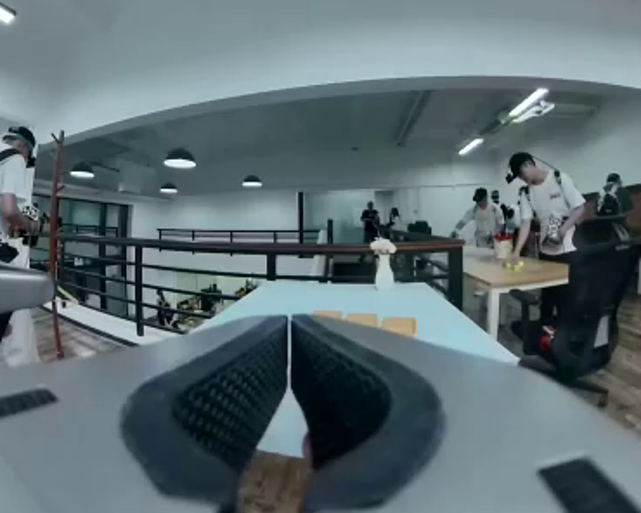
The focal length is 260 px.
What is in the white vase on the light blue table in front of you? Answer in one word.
Flowers
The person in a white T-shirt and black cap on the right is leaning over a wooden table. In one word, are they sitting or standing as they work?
Standing
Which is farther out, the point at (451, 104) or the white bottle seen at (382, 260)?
the point at (451, 104)
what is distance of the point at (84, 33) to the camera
around 1.70 m
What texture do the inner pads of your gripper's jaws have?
A bumpy, grid-like texture
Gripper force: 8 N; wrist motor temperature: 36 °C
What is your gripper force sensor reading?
8 N
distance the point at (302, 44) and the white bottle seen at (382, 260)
around 1.74 m
